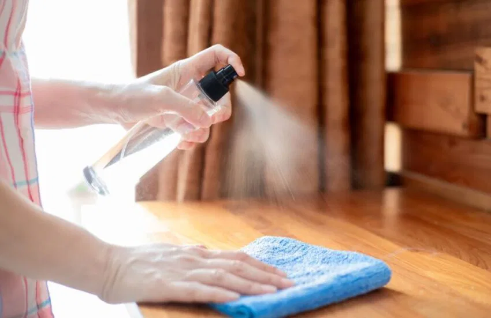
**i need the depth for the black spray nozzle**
0.99m

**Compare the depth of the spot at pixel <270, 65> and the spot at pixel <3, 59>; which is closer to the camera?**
The spot at pixel <3, 59>

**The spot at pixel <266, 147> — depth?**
1.30m

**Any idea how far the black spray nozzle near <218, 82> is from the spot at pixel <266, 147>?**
0.33m

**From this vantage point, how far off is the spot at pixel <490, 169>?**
1.23m

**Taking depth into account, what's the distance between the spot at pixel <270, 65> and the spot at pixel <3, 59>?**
0.49m

